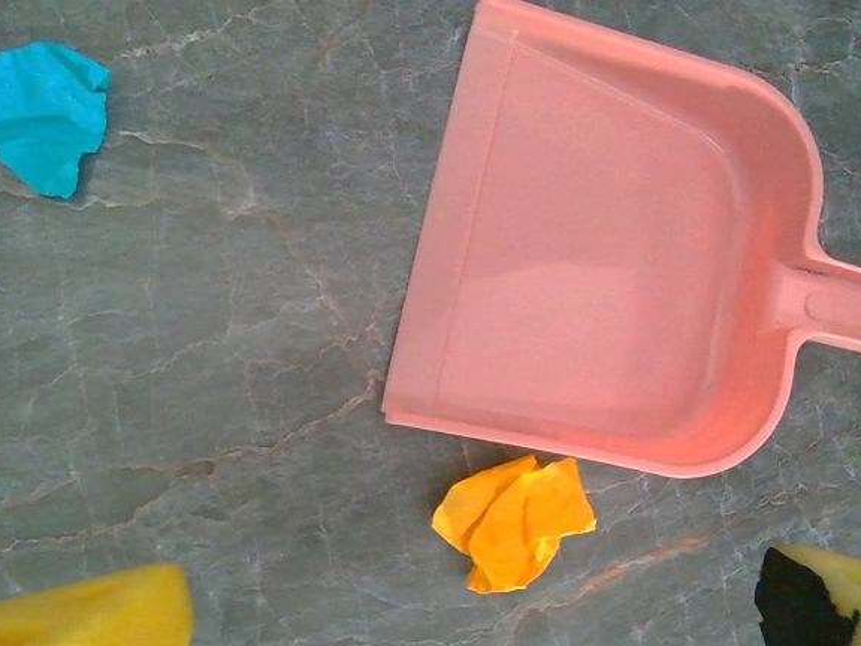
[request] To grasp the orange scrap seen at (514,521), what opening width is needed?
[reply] 4.5 cm
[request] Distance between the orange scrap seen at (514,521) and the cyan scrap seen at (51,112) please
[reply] 17.8 cm
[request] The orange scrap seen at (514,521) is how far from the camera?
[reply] 18.7 cm
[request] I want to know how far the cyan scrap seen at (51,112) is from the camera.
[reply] 16.0 cm
